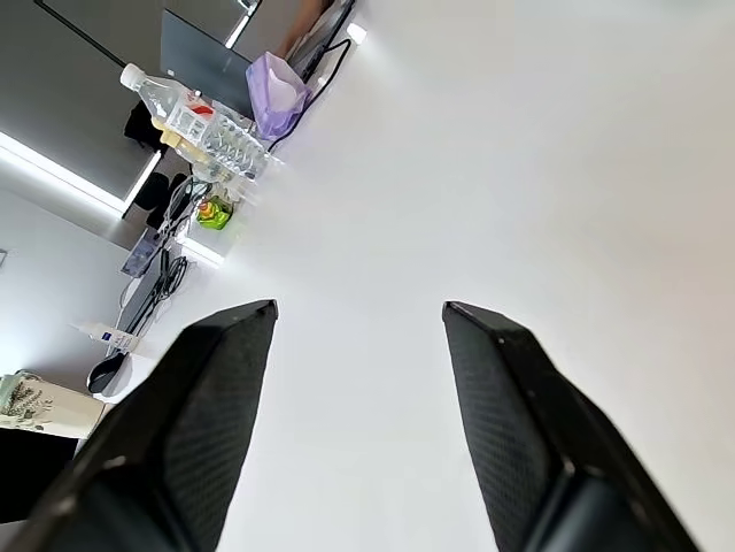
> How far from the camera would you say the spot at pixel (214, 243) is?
61.8 centimeters.
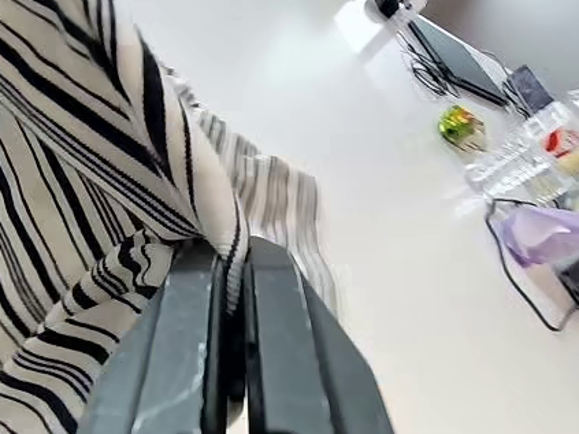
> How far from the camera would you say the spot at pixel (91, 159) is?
8.6 centimeters.
